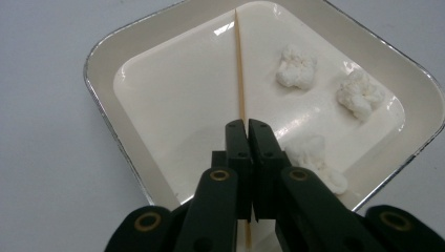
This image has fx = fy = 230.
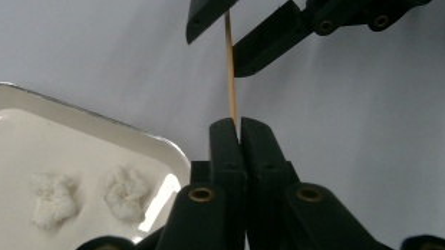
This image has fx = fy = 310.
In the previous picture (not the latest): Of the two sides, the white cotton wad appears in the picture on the right.
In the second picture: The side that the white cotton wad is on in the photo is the left.
